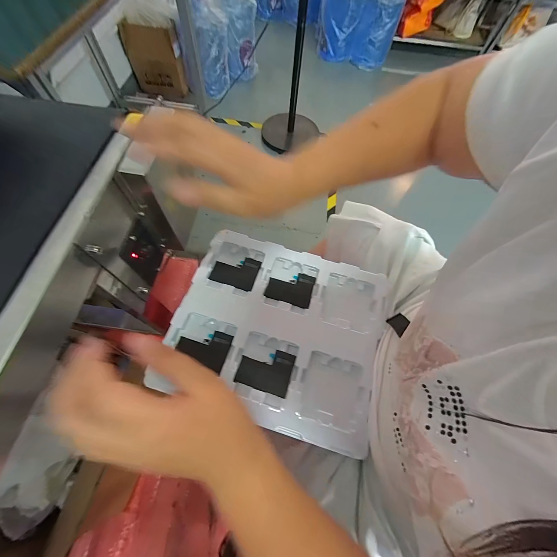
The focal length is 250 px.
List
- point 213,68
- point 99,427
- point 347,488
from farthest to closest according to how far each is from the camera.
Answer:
point 213,68 > point 347,488 > point 99,427

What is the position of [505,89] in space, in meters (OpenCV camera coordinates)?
(0.161, -0.133, 0.176)

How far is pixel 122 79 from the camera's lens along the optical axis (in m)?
1.48

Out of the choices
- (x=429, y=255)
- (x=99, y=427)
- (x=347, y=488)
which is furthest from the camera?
(x=429, y=255)

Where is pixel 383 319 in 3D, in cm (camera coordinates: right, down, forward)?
(17.1, 6.7, 40.4)

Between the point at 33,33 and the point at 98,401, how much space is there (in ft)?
2.89

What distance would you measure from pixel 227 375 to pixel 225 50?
183.1cm

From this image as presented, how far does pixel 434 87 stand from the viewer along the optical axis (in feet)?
0.85

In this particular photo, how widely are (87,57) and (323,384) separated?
1654 millimetres

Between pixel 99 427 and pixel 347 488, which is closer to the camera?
pixel 99 427

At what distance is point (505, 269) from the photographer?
17.1cm

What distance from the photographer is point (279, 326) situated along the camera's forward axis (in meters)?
0.39

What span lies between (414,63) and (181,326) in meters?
2.75

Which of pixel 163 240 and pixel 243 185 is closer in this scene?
pixel 243 185

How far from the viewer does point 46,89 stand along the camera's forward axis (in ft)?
1.58

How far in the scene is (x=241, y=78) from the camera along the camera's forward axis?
1669 mm

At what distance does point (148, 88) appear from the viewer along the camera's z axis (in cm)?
155.3

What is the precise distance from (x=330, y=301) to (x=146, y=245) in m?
0.29

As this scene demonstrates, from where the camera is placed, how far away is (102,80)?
1220mm

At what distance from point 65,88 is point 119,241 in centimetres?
124.2

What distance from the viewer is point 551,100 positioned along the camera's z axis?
148 mm

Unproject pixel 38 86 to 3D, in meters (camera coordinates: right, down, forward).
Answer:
(-0.453, -0.363, 0.471)

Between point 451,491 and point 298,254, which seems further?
point 298,254
